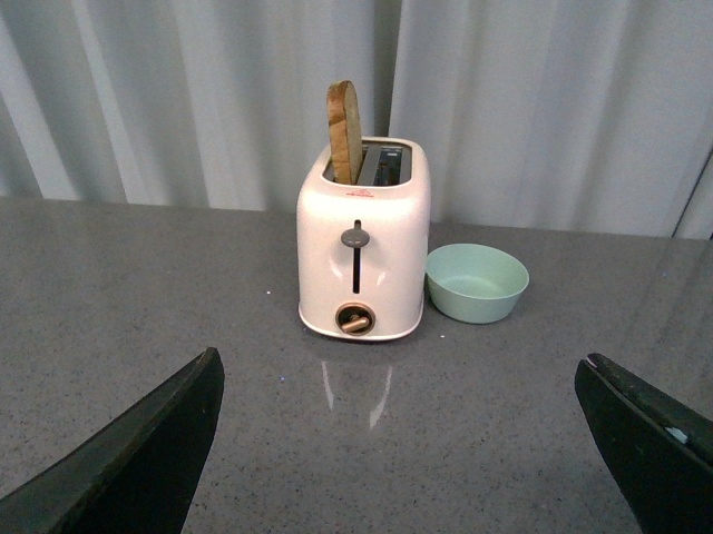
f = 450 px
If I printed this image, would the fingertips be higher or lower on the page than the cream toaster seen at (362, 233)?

Lower

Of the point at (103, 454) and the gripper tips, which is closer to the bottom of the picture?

The point at (103, 454)

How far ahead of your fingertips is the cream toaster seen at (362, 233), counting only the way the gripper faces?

Roughly 26cm

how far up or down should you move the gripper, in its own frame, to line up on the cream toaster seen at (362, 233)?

Down 9cm

